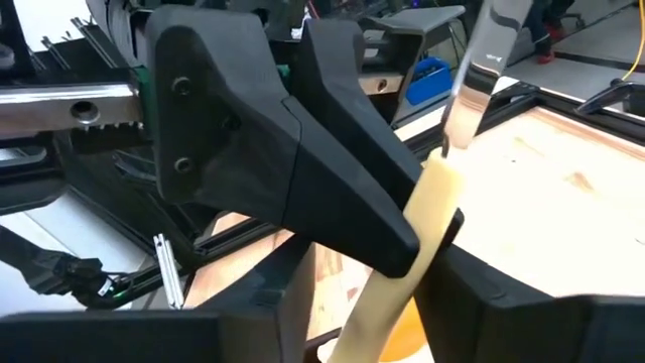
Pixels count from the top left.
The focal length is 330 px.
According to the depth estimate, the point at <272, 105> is 82 mm from the camera.
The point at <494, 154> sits 527 mm from the camera.
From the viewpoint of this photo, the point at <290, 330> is 68 mm away.
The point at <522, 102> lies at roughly 592 mm from the camera.
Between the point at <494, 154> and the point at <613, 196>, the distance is 182 mm.
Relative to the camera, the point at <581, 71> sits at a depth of 2559 mm.
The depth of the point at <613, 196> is 363 mm.
